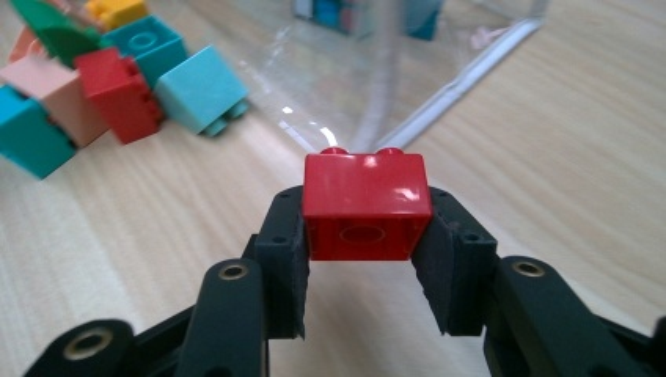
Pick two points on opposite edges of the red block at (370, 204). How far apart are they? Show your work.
Actual size ≈ 3.2 cm
Edges: (302, 204), (431, 204)
Size in the image = 431 - 302 = 129 px
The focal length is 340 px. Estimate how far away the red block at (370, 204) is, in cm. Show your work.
Depth = focal length · actual size / size in the image = 340 · 3.2 / 129 = 8.4 cm
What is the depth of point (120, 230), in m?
0.146
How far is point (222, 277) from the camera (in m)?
0.067
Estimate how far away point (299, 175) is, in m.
0.165
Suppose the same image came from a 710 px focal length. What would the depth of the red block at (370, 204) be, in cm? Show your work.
Depth = focal length · actual size / size in the image = 710 · 3.2 / 129 = 17.6 cm
